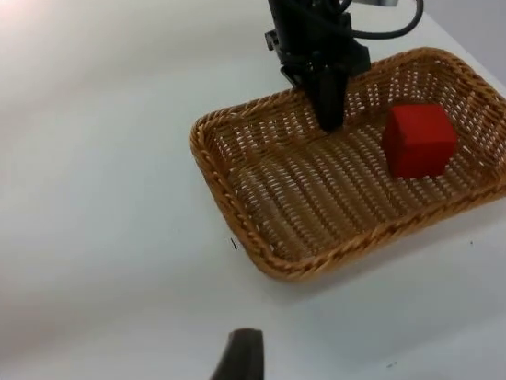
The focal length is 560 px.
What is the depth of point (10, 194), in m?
0.57
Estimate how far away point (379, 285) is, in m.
0.56
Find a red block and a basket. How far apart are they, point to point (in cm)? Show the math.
Red block: pixel (419, 140), depth ≈ 57.1 cm
Basket: pixel (308, 197), depth ≈ 58.9 cm
Difference across the image ≈ 12.4 cm
Depth difference = 58.9 - 57.1 = 1.8 cm
Distance = √(difference across the image² + depth difference²) = √(12.4² + 1.8²) = 12.5 cm
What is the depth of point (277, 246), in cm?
54.9
